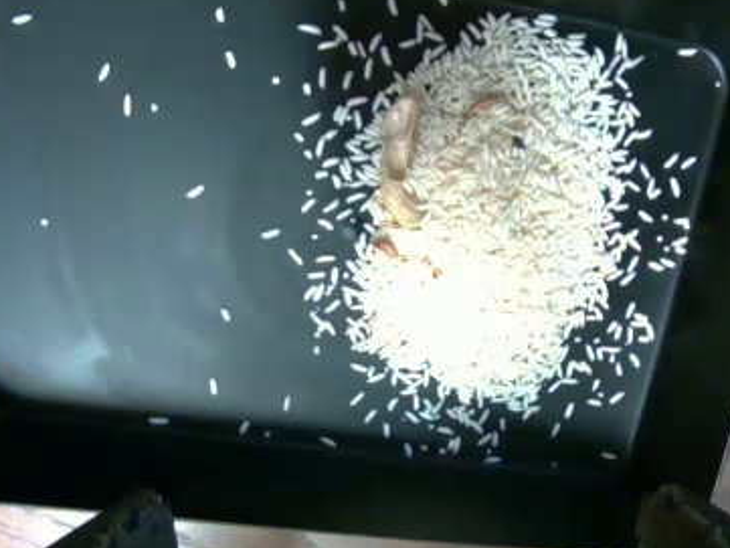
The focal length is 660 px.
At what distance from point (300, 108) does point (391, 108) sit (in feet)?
0.10

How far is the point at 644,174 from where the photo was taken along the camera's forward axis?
23.2 centimetres

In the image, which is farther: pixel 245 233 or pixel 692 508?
pixel 245 233

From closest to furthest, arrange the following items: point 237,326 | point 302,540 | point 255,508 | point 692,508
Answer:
point 692,508
point 255,508
point 237,326
point 302,540

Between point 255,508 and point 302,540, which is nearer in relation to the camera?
point 255,508

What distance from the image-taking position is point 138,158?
0.22 meters

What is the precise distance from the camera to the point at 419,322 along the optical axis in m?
0.24

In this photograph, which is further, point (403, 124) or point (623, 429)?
point (623, 429)

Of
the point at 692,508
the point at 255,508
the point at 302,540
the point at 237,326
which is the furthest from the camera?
the point at 302,540

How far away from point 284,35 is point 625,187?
129mm

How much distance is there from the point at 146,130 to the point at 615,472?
0.21 metres

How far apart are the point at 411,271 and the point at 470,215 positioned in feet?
0.09

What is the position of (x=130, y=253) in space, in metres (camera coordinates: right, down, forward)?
(-0.079, -0.007, 0.226)

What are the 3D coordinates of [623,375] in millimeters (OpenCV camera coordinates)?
(100, 39, 248)

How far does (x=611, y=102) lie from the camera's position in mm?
226

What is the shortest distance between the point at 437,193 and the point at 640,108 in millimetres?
78

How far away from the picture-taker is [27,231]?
22.2 cm

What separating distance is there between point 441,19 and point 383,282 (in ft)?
0.29

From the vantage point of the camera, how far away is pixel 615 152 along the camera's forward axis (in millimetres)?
229

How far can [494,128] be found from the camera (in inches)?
8.76

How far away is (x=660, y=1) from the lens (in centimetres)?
20.1

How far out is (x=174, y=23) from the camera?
0.695ft

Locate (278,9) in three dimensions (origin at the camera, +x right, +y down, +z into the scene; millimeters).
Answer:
(-27, -84, 213)
